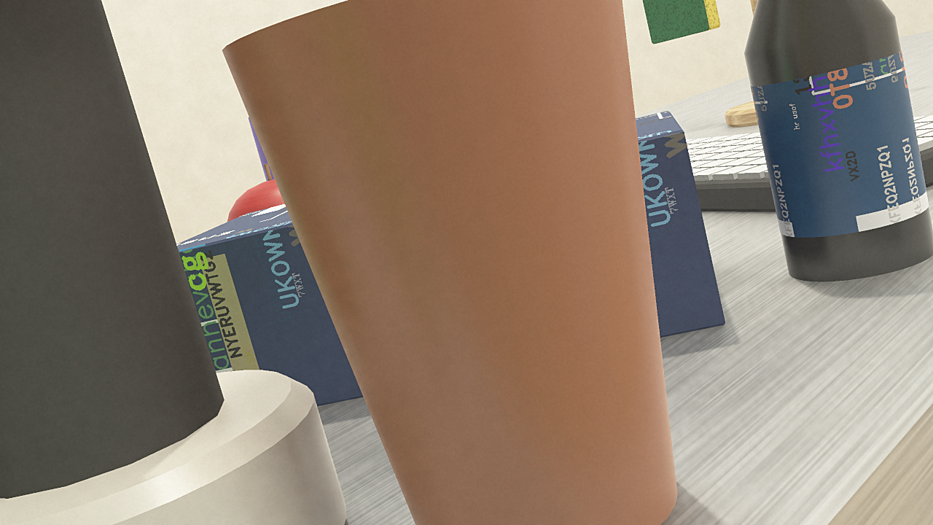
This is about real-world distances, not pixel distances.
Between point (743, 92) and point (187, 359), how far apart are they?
111.5cm

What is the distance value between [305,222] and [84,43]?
59 mm

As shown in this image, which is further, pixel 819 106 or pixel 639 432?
pixel 819 106

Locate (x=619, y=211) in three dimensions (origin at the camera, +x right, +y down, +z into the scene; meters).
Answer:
(0.027, -0.009, 0.176)

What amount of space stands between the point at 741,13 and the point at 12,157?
348.2cm

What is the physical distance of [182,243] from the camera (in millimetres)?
349

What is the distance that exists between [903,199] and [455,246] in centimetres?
20.3

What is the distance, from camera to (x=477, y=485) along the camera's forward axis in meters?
0.178

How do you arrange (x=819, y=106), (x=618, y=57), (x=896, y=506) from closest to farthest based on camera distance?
1. (x=618, y=57)
2. (x=896, y=506)
3. (x=819, y=106)

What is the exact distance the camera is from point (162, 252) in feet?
0.671

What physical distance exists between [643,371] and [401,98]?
6.8cm

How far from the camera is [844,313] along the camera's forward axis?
286 millimetres

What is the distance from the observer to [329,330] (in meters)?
0.324

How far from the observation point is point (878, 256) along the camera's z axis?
314mm

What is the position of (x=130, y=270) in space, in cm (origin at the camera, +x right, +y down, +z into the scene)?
(-6.5, 0.2, 19.5)

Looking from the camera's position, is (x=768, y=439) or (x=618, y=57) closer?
(x=618, y=57)

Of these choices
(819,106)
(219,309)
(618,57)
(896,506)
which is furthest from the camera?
(219,309)

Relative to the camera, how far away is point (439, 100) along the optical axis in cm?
15.8

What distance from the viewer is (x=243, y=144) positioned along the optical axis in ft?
10.472

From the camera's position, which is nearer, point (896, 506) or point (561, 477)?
point (561, 477)

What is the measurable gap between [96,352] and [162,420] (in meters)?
0.019

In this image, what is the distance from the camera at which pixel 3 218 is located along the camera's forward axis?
182 mm

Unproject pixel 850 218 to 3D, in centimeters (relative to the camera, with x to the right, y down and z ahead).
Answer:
(12.0, -1.4, 31.3)
